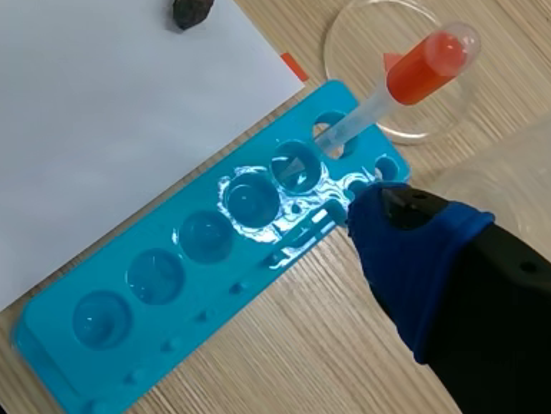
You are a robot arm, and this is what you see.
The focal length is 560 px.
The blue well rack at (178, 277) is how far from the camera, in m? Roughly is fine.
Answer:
~0.20 metres
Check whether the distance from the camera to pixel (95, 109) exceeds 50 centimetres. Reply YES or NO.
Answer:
NO
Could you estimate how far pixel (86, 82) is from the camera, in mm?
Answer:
~268 millimetres
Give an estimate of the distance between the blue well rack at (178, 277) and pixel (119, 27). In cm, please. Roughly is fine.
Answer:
~15 centimetres
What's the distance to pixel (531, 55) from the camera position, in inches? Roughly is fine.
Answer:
~15 inches
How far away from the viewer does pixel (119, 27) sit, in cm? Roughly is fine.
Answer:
~28 centimetres
